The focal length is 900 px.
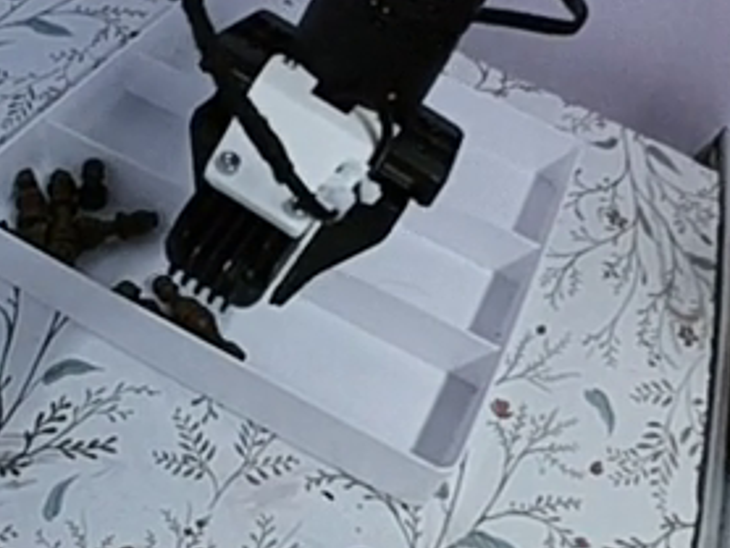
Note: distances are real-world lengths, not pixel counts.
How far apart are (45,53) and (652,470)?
43.2 cm

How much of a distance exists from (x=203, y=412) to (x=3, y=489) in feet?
0.32

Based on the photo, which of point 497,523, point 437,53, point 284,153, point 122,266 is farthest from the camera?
point 122,266

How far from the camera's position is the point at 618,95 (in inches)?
27.26

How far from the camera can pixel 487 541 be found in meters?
0.39

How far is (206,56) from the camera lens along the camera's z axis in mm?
305

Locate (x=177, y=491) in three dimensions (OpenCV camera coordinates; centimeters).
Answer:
(-7.8, 9.3, 36.5)

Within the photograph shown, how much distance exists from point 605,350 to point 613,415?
0.141 ft

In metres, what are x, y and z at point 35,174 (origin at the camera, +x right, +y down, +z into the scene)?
(-0.169, -0.051, 0.437)

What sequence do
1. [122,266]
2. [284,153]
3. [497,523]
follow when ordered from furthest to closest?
[122,266], [497,523], [284,153]

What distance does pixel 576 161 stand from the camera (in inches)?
21.28

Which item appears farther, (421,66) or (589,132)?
(589,132)

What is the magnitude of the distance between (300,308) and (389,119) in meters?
0.14

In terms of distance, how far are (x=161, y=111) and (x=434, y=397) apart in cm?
23.3

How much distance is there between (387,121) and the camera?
326mm

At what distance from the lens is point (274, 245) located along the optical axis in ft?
0.89

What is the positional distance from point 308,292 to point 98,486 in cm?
14.6

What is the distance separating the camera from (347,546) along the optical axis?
0.37 m

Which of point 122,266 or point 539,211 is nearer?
point 122,266

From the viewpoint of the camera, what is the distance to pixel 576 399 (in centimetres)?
45.6

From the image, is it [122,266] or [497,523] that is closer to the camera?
[497,523]

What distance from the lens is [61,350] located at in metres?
0.39

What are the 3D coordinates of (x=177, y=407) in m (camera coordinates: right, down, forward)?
(-0.083, 0.060, 0.392)
